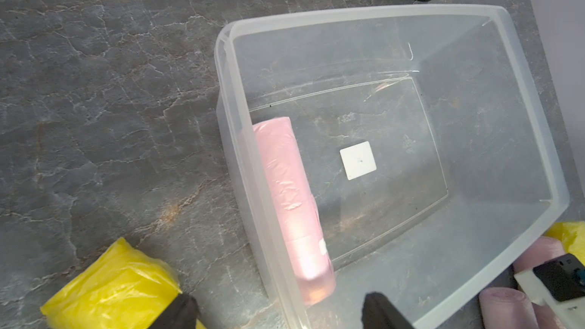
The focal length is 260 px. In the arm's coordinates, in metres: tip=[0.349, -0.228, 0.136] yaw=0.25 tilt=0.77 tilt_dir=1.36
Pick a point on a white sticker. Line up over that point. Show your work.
White sticker: pixel (359, 162)
Spot straight below the gripper: (214, 260)
Offset right in the picture ≈ 0.146 m
Offset up in the picture ≈ 0.084 m
Picture right, in the arm's axes = (cos(yaw), sin(yaw)) = (cos(0.25), sin(0.25)) = (0.969, 0.247)
Picture up, in the arm's axes = (-sin(yaw), cos(yaw)) = (-0.247, 0.969)
Move = offset right × picture right + offset up × picture up = 0.146 × (0.969, 0.247) + 0.084 × (-0.247, 0.969) = (0.121, 0.117) m
New position = tip + move = (0.349, -0.228) + (0.121, 0.117) = (0.470, -0.111) m
Length of the move = √(0.121² + 0.117²) = 0.168 m
Lined up already (within 0.02 m)? 0.168 ≥ 0.02, so no
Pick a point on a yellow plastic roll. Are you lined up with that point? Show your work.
Yellow plastic roll: pixel (104, 309)
Spot straight below the gripper: (214, 260)
Offset right in the picture ≈ -0.065 m
Offset up in the picture ≈ -0.013 m
Picture right, in the arm's axes = (cos(yaw), sin(yaw)) = (cos(0.25), sin(0.25)) = (0.969, 0.247)
Picture up, in the arm's axes = (-sin(yaw), cos(yaw)) = (-0.247, 0.969)
Move = offset right × picture right + offset up × picture up = -0.065 × (0.969, 0.247) + (-0.013) × (-0.247, 0.969) = (-0.060, -0.029) m
New position = tip + move = (0.349, -0.228) + (-0.060, -0.029) = (0.289, -0.257) m
Length of the move = √((-0.060)² + (-0.029)²) = 0.067 m
Lined up (within 0.02 m)? 0.067 ≥ 0.02, so no
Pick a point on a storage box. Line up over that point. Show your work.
Storage box: pixel (409, 78)
Spot straight below the gripper: (214, 260)
Offset right in the picture ≈ 0.230 m
Offset up in the picture ≈ 0.190 m
Picture right, in the arm's axes = (cos(yaw), sin(yaw)) = (cos(0.25), sin(0.25)) = (0.969, 0.247)
Picture up, in the arm's axes = (-sin(yaw), cos(yaw)) = (-0.247, 0.969)
Move = offset right × picture right + offset up × picture up = 0.230 × (0.969, 0.247) + 0.190 × (-0.247, 0.969) = (0.176, 0.241) m
New position = tip + move = (0.349, -0.228) + (0.176, 0.241) = (0.525, 0.013) m
Length of the move = √(0.176² + 0.241²) = 0.298 m
Lined up already (within 0.02 m)? 0.298 ≥ 0.02, so no
